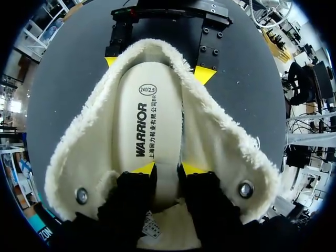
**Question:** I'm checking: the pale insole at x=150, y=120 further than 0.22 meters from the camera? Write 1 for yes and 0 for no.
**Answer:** 0

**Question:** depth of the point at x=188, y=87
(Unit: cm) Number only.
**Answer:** 7.5

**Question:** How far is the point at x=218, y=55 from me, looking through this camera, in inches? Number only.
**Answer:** 3.3

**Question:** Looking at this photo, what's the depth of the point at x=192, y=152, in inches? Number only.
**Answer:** 3.7

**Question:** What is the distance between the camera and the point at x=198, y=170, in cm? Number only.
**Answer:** 8.7

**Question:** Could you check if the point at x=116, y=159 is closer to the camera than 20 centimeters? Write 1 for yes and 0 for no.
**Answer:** 1

